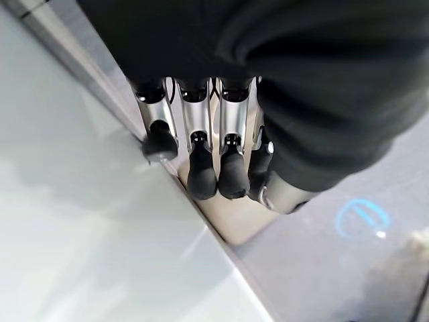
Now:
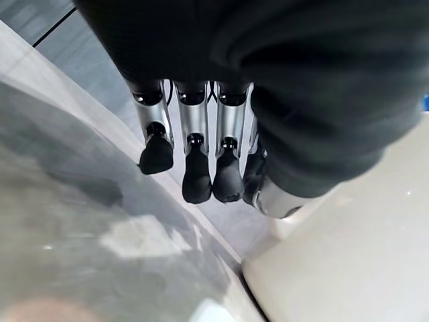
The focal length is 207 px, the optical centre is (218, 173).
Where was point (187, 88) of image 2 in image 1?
on the gripper
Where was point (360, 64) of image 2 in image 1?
on the gripper
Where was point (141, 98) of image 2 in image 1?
on the gripper
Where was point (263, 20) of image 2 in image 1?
on the gripper
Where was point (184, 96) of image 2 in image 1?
on the gripper
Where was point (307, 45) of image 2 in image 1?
on the gripper
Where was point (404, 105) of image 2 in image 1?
on the gripper
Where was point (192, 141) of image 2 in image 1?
moved
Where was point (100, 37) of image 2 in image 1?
on the gripper
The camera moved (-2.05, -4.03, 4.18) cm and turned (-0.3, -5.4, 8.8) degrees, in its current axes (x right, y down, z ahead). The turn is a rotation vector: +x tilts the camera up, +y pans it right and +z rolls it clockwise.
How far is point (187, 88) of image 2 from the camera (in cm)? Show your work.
Match in image 1: it moves with the camera, so can't triangulate
Estimated depth ~ 11.1 cm
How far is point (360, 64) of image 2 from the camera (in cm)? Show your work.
Match in image 1: it moves with the camera, so can't triangulate
Estimated depth ~ 4.3 cm
